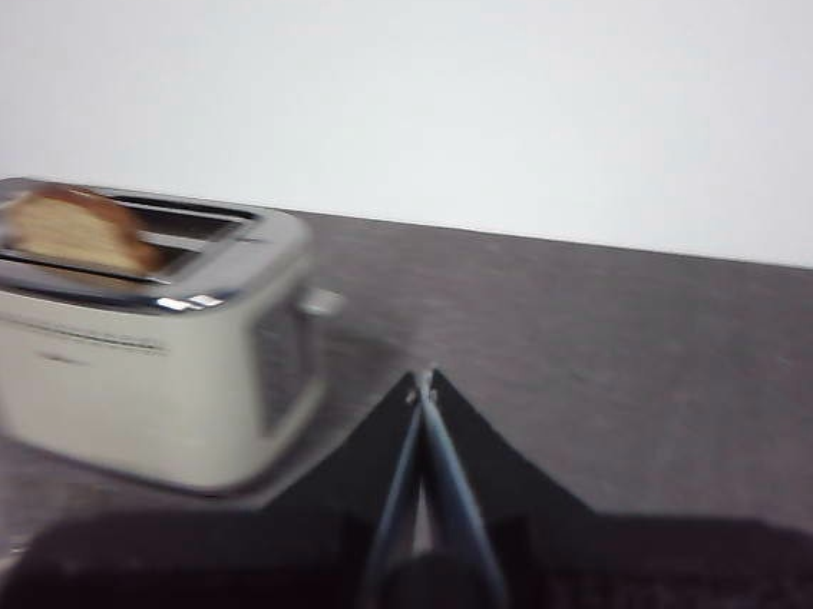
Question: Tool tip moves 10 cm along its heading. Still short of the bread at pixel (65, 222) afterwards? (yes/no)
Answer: yes

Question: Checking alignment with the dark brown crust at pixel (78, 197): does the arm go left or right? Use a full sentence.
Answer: Aligning the TCP with the dark brown crust at pixel (78, 197) requires a shift to the left.

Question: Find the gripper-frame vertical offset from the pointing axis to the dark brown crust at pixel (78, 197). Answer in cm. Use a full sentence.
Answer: In the tool frame, the vertical correction needed to align with the dark brown crust at pixel (78, 197) is 4.3 cm down.

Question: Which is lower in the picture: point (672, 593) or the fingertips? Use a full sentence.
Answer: In the picture, point (672, 593) appears lower than the fingertips.

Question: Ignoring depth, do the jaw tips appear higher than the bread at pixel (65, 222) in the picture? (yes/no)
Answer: No.

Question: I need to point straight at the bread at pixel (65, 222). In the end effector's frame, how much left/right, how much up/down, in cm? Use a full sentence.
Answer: Aligning the claw with the bread at pixel (65, 222) in the tool frame takes 24.1 cm to the left and 6.1 cm down.

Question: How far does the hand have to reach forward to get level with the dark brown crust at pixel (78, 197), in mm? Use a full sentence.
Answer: Along the tool axis, the dark brown crust at pixel (78, 197) sits beyond the tool tip by 315 mm.

